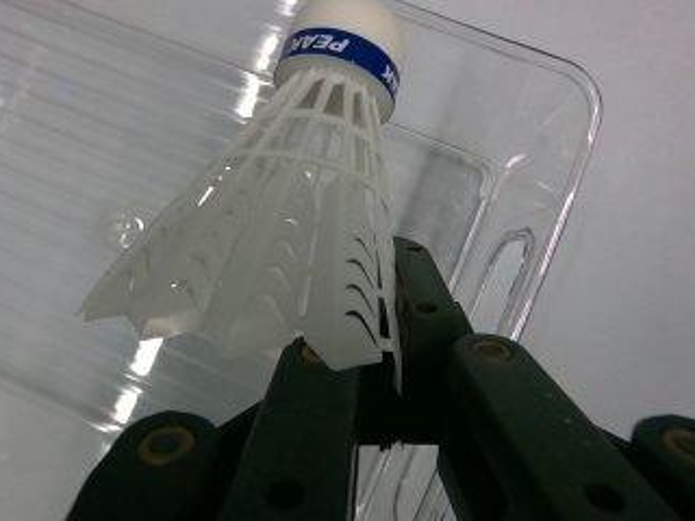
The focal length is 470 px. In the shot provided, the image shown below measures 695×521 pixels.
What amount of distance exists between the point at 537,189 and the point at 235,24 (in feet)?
0.44

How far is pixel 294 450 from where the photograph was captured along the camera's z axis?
0.181 ft

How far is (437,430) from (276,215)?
46 mm

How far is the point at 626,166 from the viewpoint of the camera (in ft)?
0.59

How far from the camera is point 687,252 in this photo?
0.584 ft

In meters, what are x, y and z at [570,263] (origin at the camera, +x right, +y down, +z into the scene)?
(0.083, 0.001, 0.178)

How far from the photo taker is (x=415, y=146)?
0.593ft

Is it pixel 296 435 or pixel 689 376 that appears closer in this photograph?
pixel 296 435

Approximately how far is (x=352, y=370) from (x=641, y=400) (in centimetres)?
15.3

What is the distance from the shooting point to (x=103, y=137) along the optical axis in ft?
0.60

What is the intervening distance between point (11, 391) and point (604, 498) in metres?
0.21

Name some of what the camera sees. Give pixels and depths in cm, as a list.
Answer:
- shuttlecock (294,229): 8.3 cm

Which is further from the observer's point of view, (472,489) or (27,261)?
(27,261)

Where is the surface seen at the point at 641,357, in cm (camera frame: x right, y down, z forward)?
(10.9, 3.6, 17.7)

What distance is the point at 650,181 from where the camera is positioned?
0.18 metres

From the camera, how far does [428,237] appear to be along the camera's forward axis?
0.588ft

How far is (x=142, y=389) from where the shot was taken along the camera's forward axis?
0.594ft

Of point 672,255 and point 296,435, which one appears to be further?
point 672,255
